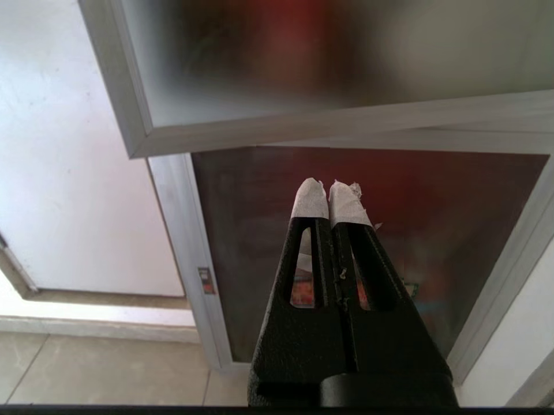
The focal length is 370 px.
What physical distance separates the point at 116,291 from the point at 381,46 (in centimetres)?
114.0

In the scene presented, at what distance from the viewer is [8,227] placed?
108.0cm

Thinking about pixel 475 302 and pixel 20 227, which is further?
pixel 20 227

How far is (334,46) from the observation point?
14.86 inches

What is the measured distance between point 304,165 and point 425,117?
0.676 ft

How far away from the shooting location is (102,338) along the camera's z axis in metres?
1.343

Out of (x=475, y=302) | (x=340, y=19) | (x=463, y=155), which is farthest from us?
(x=475, y=302)

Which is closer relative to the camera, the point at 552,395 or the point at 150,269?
the point at 552,395

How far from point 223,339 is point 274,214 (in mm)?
446

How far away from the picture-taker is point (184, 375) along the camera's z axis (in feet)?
4.062

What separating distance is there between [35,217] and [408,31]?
3.463ft

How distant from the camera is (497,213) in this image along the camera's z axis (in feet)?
2.021

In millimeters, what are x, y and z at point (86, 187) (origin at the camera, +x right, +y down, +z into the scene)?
(-474, -51, 955)

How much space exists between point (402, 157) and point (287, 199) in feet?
0.659

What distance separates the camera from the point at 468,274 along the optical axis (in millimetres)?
720

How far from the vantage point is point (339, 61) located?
0.388 meters

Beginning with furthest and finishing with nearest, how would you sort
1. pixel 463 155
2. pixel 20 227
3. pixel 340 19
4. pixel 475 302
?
pixel 20 227 > pixel 475 302 > pixel 463 155 > pixel 340 19

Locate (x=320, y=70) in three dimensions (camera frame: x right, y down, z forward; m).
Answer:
(0.046, -0.144, 0.391)

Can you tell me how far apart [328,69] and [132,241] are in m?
0.852

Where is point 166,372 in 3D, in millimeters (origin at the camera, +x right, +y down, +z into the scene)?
(-363, 543, 1246)

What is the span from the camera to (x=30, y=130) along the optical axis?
0.864m

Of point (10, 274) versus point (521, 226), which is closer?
point (521, 226)

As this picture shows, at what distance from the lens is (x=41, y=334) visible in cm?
135.9
